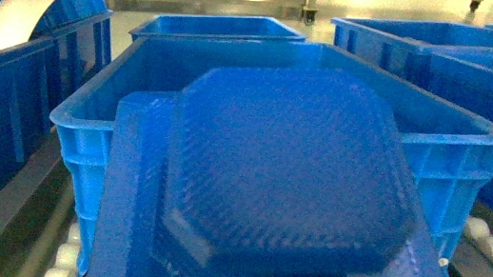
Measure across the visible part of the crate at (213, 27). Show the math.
Actual size ≈ 33.4 cm
Edges: (136, 27), (292, 28)
Size in the image = √((292 - 136)² + (28 - 27)²) = 156 px
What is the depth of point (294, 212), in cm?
7.0
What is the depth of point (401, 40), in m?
0.696
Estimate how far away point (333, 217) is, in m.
0.070
